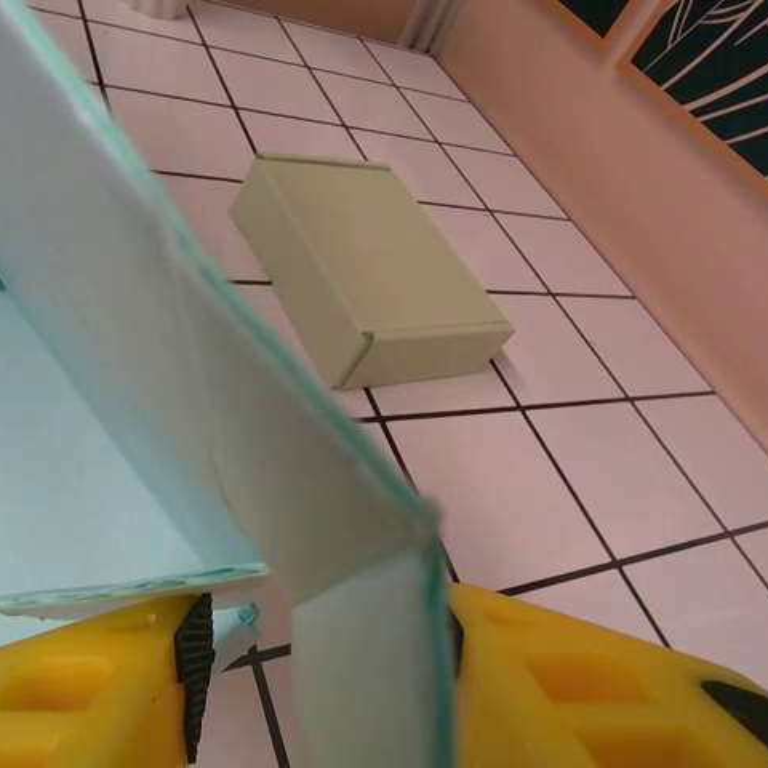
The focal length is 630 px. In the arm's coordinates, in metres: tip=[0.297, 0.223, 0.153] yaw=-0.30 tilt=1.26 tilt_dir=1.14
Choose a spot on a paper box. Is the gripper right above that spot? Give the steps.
Paper box: at (45, 408)
Spot straight below the gripper: below the picture
Offset right in the picture: about -0.061 m
Offset up in the picture: about 0.110 m
Picture right, in the arm's axes = (cos(yaw), sin(yaw)) = (cos(-0.30), sin(-0.30)) = (0.955, -0.296)
Picture up, in the arm's axes = (-sin(yaw), cos(yaw)) = (0.296, 0.955)
Move = offset right * picture right + offset up * picture up = -0.061 * (0.955, -0.296) + 0.110 * (0.296, 0.955) = (-0.026, 0.123) m
Goal = tip + move = (0.297, 0.223) + (-0.026, 0.123) = (0.271, 0.346) m
Distance to move = sqrt((-0.026)^2 + 0.123^2) = 0.126 m
Lined up (within 0.02 m)? 0.126 >= 0.02, so no
